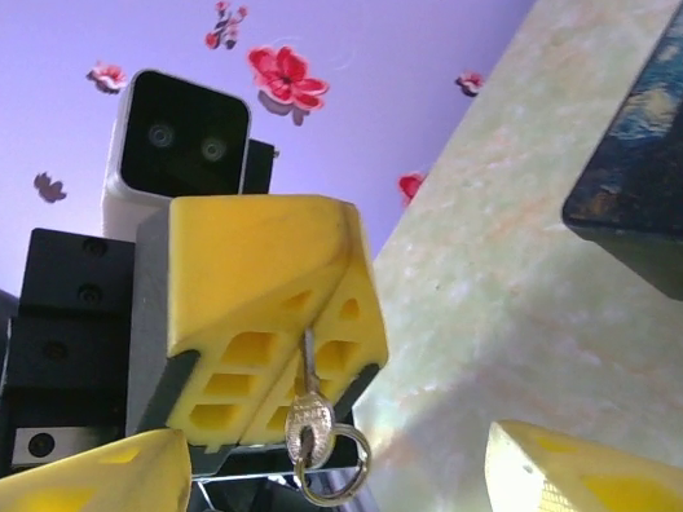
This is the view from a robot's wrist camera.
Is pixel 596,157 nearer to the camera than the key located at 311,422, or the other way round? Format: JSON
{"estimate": "key located at 311,422"}

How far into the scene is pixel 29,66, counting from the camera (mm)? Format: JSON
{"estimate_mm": 617}

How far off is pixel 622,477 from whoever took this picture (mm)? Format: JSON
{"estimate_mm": 72}

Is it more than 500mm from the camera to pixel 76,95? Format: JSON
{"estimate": true}

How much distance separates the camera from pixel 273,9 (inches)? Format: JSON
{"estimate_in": 27}

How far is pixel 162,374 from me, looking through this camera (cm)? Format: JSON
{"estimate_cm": 9}

